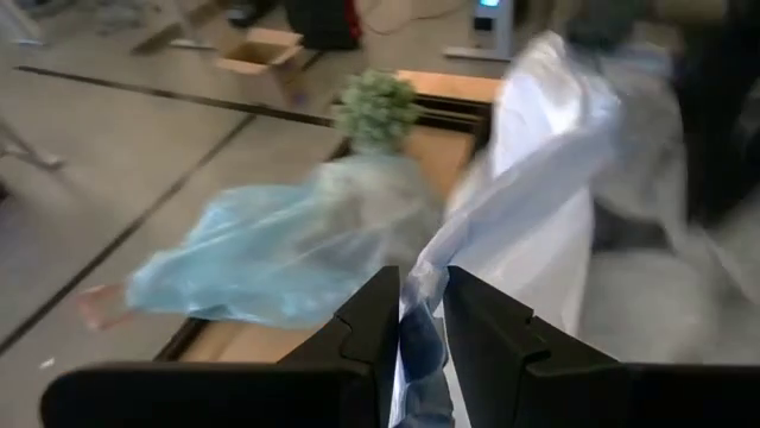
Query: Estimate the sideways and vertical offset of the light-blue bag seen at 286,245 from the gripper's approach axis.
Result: left by 13.3cm, down by 14.5cm
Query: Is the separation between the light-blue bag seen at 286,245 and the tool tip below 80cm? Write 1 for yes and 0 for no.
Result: 1
